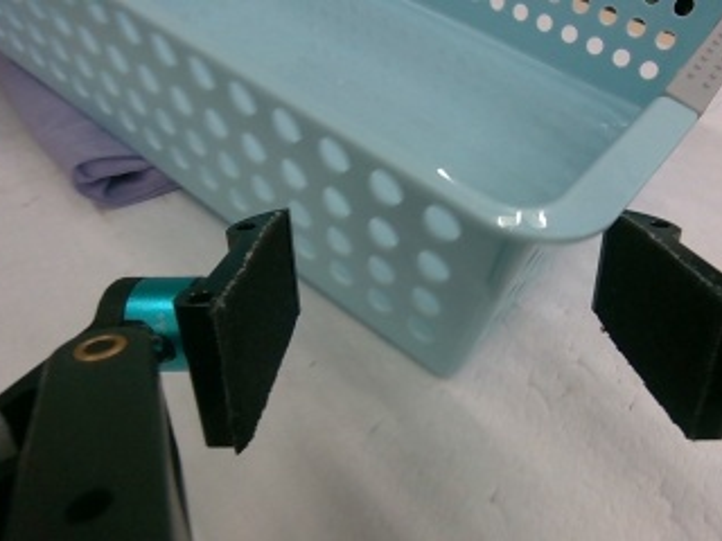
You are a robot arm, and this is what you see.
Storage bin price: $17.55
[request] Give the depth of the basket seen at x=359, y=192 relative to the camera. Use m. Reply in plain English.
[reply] 0.110 meters.
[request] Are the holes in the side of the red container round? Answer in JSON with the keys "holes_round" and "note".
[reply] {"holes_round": true, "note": "The container is light blue, not red."}
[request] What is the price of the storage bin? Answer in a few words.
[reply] $17.55
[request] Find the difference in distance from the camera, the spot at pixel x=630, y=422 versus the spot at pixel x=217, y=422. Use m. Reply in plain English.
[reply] It's 0.062 meters farther away.
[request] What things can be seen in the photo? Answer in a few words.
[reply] A basket, a folded cloth and gripper jaws
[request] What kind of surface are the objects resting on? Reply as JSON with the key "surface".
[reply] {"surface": "a white, slightly wrinkled surface"}
